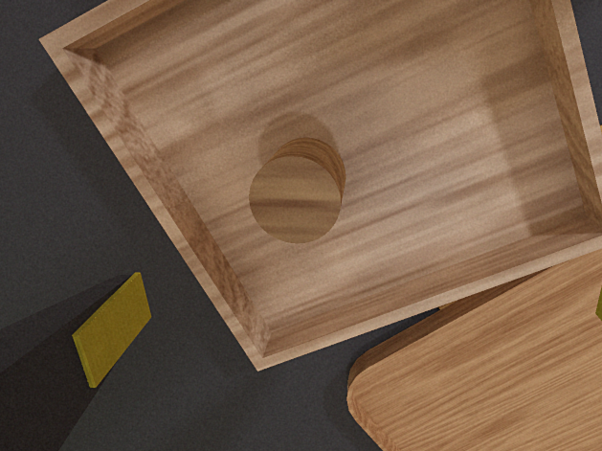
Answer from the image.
To be level with the cylinder, the gripper must still advance 63mm.
The along-axis distance from the fingertips to the tray @ (407, 124) works out to 99mm.
In the wrist camera view, aligning the jaws with the tray @ (556, 344) takes a move of 98mm right and 90mm down.
The left-right offset of the tray @ (407, 124) with respect to the end effector is 16mm right.
The left/right displacement of the cylinder relative to the tool tip is 26mm left.
The horizontal offset in the image from the tool tip to point (248, 445) is 72mm left.
The gap between the jaw tips and point (351, 62) is about 110mm.
The gap between the jaw tips and point (250, 344) is about 122mm.
